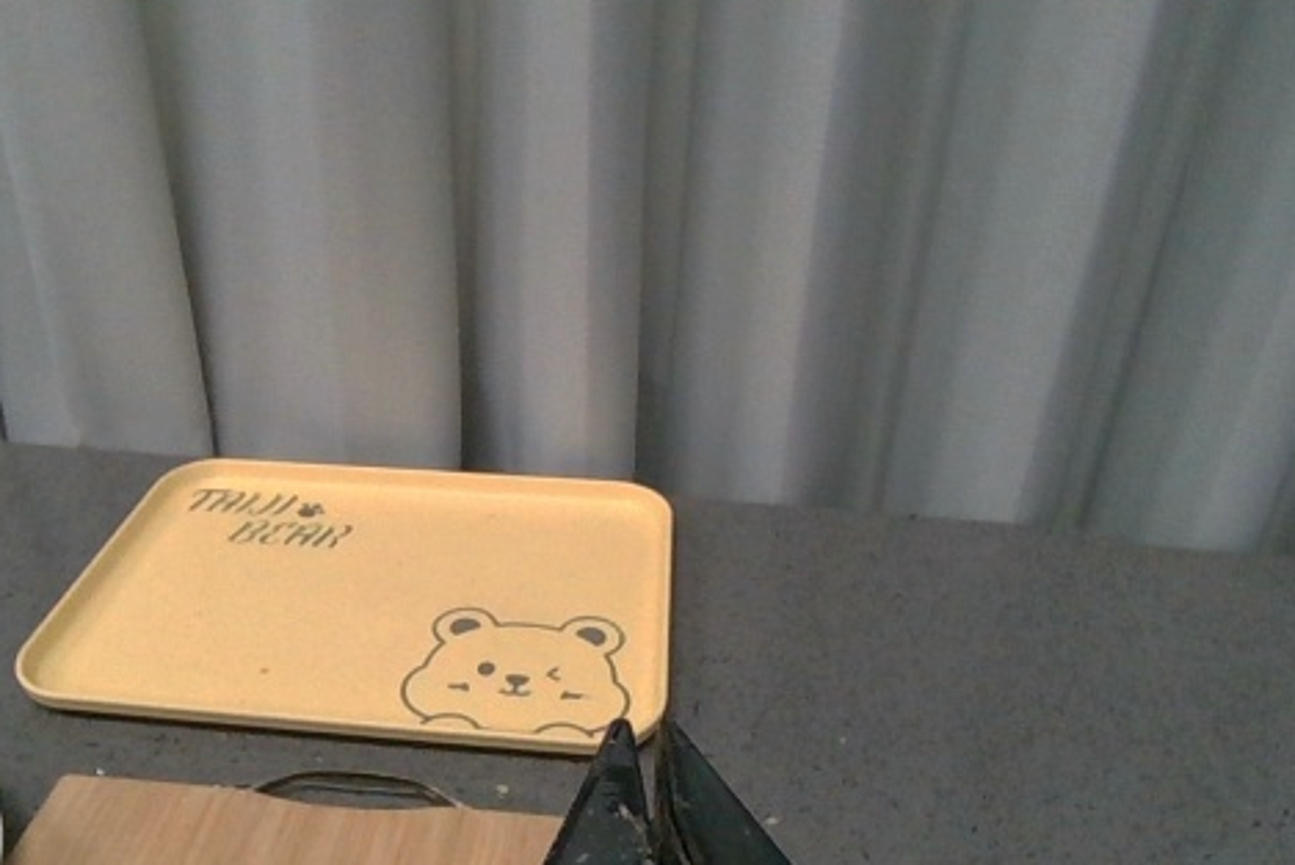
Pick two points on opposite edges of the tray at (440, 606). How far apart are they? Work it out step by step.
True span ≈ 31.0 cm
Edge pixels: (75, 583), (667, 622)
Span in pixels = sqrt((667 - 75)^2 + (622 - 583)^2) = 593 px
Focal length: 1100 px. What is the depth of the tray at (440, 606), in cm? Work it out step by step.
Depth = focal length * true span / span in pixels = 1100 * 31.0 / 593 = 57.5 cm
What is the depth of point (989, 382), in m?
0.629
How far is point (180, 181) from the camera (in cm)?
64.0
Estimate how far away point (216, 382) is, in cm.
70.8
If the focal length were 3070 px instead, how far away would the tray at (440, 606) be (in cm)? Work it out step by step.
Depth = focal length * true span / span in pixels = 3070 * 31.0 / 593 = 160.5 cm
